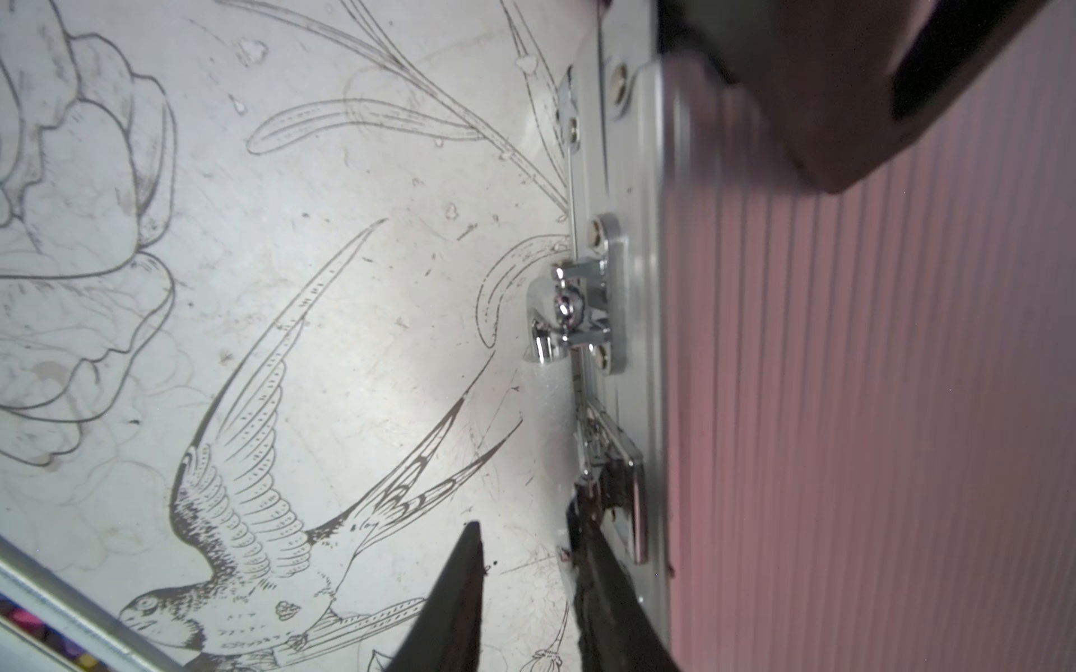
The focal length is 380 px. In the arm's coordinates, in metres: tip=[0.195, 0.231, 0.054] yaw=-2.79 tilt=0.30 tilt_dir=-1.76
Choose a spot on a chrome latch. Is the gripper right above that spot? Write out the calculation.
Chrome latch: at (626, 494)
Spot straight below the gripper: (510, 446)
Gap right in the picture ≈ 0.025 m
Gap up in the picture ≈ 0.010 m (measured parallel to the ground, though from here the point appears below the landing spot)
Picture right, in the arm's axes = (cos(yaw), sin(yaw)) = (cos(-2.79), sin(-2.79)) = (-0.939, -0.344)
Picture up, in the arm's axes = (-sin(yaw), cos(yaw)) = (0.344, -0.939)
Move = gap right * picture right + gap up * picture up = 0.025 * (-0.939, -0.344) + 0.010 * (0.344, -0.939) = (-0.020, -0.018) m
Goal = tip + move = (0.195, 0.231) + (-0.020, -0.018) = (0.175, 0.213) m
Length of the move = sqrt((-0.020)^2 + (-0.018)^2) = 0.027 m
Lined up (within 0.02 m)? 0.027 >= 0.02, so no
